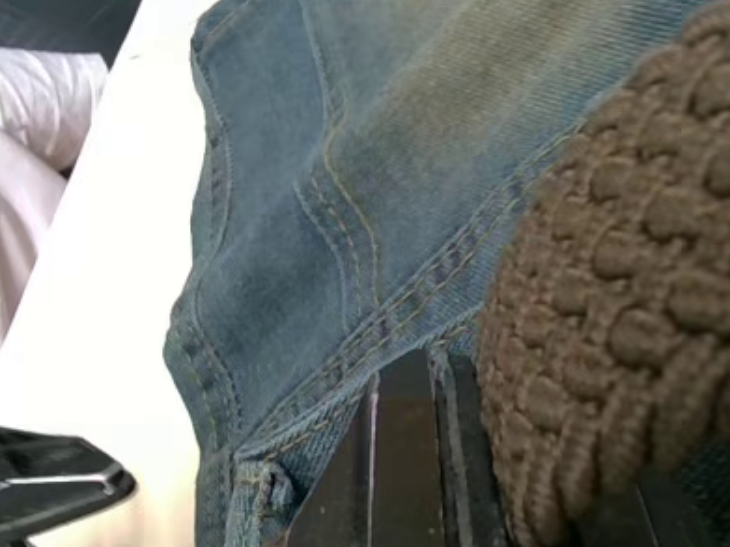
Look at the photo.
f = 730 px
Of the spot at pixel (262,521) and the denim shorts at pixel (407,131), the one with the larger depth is the denim shorts at pixel (407,131).
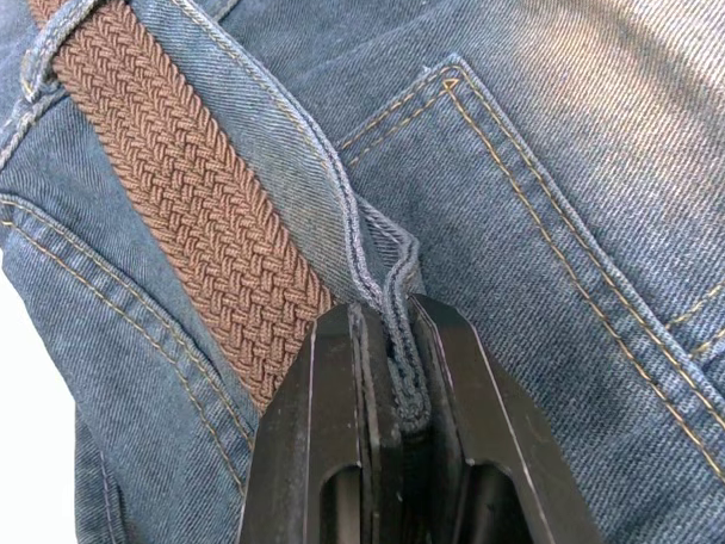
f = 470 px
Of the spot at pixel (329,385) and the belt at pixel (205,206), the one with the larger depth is the belt at pixel (205,206).
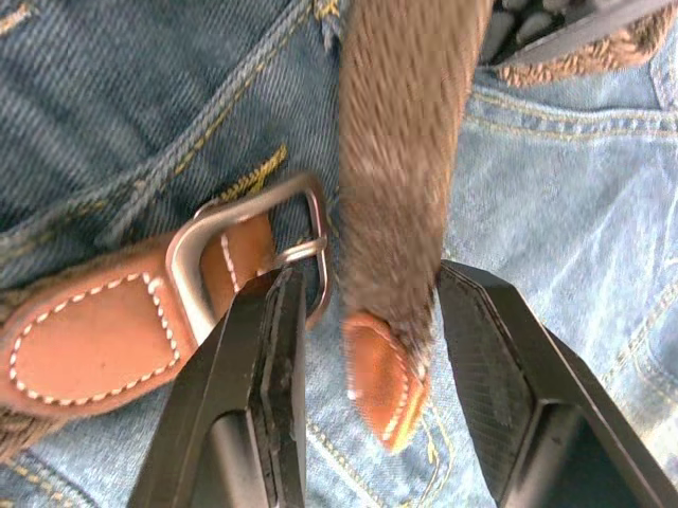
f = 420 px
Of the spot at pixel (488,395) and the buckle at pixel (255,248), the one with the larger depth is the buckle at pixel (255,248).
